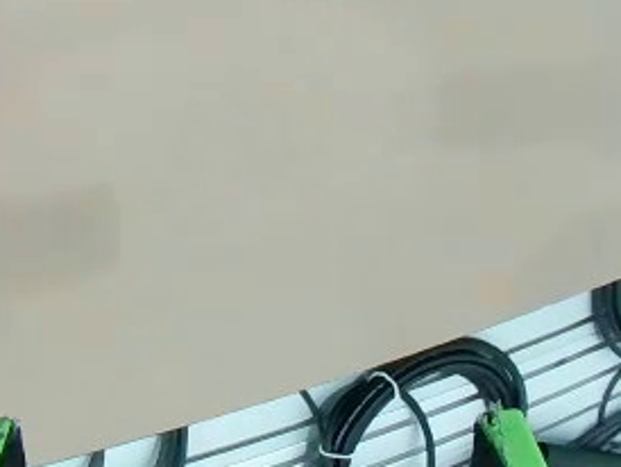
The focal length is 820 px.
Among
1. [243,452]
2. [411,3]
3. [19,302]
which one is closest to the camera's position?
[19,302]

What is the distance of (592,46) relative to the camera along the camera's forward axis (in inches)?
15.21

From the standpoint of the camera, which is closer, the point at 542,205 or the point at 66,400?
the point at 66,400

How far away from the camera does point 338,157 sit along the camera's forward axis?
349 mm

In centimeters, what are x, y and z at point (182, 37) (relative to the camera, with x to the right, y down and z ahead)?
(-4.9, -7.6, 30.7)

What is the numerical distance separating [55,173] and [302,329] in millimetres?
133

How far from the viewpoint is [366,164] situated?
35.6cm

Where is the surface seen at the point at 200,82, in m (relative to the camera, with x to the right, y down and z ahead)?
(-0.043, -0.059, 0.315)

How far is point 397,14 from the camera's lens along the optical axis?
340mm

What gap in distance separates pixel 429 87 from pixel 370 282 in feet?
0.302

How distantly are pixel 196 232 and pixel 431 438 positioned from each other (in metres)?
0.340

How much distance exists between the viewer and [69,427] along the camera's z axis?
338 mm

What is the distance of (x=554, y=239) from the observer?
0.412 metres

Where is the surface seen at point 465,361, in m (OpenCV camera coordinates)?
(0.115, 0.094, 0.593)

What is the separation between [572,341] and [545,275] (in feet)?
0.843

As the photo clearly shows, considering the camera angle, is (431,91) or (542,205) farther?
(542,205)

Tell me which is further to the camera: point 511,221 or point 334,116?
point 511,221

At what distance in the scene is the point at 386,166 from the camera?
1.180 feet

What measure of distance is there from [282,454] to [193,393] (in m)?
0.228

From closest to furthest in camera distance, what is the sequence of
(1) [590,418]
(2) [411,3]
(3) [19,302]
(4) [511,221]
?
(3) [19,302], (2) [411,3], (4) [511,221], (1) [590,418]

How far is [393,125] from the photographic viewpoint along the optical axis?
35.5 centimetres

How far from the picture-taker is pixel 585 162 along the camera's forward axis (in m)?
0.406

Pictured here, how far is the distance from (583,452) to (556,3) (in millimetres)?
429
